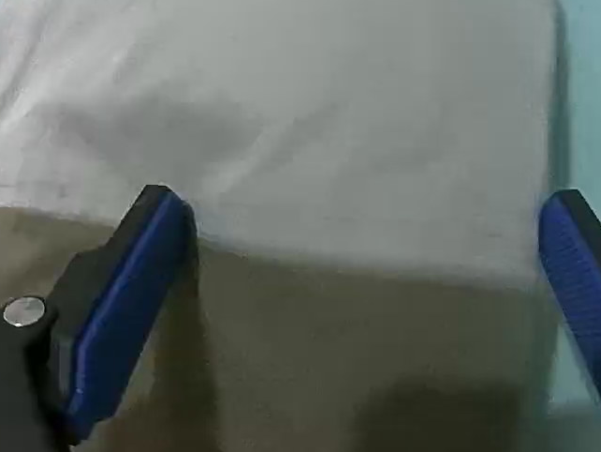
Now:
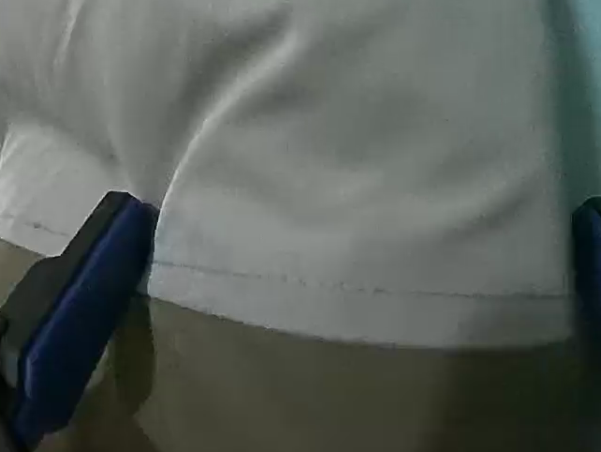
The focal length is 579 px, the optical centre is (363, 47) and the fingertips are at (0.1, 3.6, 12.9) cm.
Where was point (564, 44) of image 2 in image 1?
[560, 129]
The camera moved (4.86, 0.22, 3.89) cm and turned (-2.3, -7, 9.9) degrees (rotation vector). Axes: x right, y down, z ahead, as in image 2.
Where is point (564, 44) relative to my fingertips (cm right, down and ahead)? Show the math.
Match in image 1: (560, 129)
Lens distortion: too large to triangulate
Depth ≈ 11.3 cm
Right of the camera ≈ 4.1 cm
Down from the camera ≈ -0.1 cm
From the fingertips = (right, down, depth) - fingertips = (4.1, -0.1, 11.3) - (0.1, 3.6, 12.9) = (4.0, -3.7, -1.6) cm
Between the fingers? no
